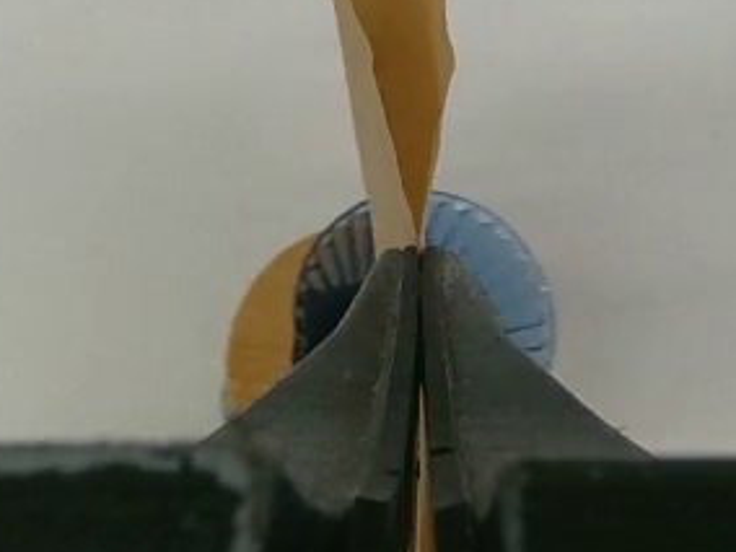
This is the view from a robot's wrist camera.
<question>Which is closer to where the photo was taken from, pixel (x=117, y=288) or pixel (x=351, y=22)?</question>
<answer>pixel (x=351, y=22)</answer>
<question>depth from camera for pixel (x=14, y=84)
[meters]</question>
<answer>0.535</answer>
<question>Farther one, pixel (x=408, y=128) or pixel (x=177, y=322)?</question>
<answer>pixel (x=177, y=322)</answer>
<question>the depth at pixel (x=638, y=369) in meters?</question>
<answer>0.572</answer>
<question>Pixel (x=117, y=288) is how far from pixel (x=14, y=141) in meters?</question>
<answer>0.095</answer>
